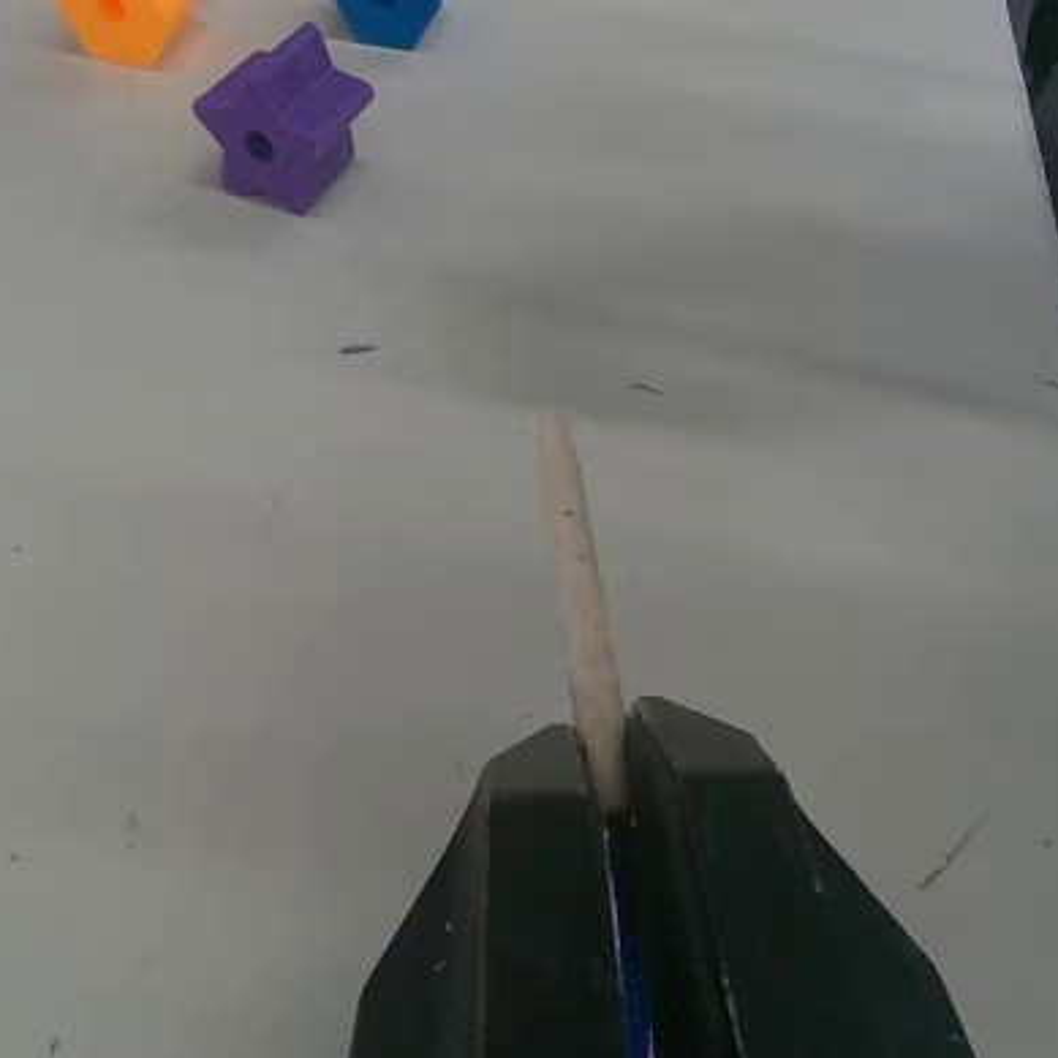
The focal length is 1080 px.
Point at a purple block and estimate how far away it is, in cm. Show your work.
Location: (284, 121)
Endpoints: (222, 183), (345, 72)
Apparent span = √((345 − 222)² + (183 − 72)²) = 166 px
Real span ≈ 3.9 cm
Depth = focal length × real span / apparent span = 1080 × 3.9 / 166 = 25.4 cm
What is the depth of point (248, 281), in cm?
24.3
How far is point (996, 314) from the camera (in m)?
0.259
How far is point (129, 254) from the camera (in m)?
0.247
